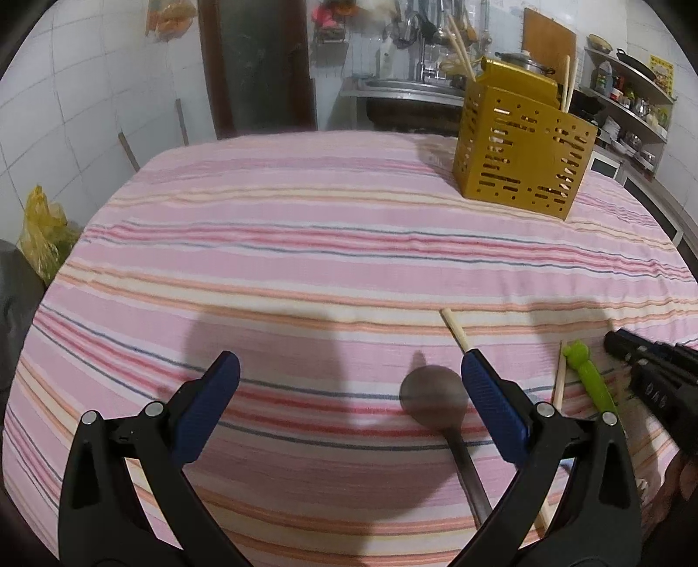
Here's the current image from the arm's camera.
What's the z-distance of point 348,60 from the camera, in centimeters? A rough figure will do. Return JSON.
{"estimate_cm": 109}
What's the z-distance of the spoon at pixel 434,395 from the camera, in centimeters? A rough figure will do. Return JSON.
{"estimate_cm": 13}
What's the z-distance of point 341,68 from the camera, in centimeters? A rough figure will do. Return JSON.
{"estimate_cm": 113}
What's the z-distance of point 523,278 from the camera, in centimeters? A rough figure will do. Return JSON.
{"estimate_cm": 19}
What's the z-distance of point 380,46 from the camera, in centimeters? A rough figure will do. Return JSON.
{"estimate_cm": 100}
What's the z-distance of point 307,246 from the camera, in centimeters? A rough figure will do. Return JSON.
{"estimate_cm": 21}
